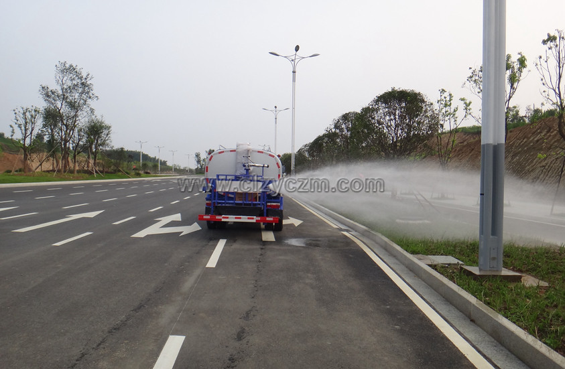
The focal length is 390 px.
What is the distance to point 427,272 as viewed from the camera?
5.80 m

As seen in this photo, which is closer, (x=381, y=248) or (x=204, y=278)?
(x=204, y=278)

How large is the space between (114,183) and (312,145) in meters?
28.2

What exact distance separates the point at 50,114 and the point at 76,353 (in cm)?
4509

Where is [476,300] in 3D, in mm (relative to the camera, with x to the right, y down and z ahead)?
(2181, 1306, 4434)

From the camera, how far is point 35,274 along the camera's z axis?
5.68 metres

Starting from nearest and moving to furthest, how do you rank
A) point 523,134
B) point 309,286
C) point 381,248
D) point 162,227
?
point 309,286 → point 381,248 → point 162,227 → point 523,134

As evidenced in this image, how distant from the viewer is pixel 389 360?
11.0 ft

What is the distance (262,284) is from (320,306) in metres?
1.16

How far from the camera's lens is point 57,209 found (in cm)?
1414

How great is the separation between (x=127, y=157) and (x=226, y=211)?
7129 centimetres

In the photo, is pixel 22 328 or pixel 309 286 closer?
pixel 22 328

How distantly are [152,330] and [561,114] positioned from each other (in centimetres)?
1647

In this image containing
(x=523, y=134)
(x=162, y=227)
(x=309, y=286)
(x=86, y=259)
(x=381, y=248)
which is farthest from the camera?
(x=523, y=134)

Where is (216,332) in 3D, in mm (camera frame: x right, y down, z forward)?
(-648, 1446, 3844)

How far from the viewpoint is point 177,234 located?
975 cm

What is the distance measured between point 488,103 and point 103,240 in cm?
782

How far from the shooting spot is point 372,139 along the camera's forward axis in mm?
21359

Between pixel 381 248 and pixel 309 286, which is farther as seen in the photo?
pixel 381 248

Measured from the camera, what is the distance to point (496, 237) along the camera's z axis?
565 cm

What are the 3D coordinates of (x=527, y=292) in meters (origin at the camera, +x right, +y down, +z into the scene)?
(3.01, 1.33, 4.84)

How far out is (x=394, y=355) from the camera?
3439mm

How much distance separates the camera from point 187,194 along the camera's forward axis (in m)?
25.5
